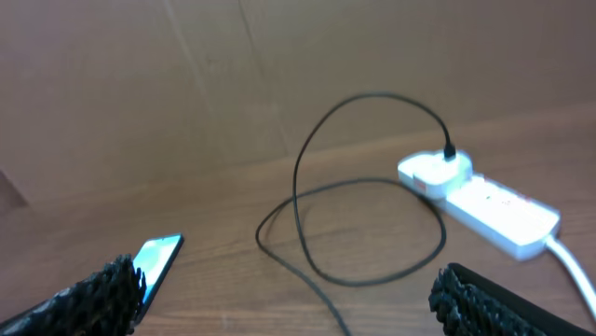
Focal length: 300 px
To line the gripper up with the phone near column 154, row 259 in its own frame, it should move 22.2 centimeters left and 25.6 centimeters down.
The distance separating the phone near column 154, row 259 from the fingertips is 44.8 centimeters.
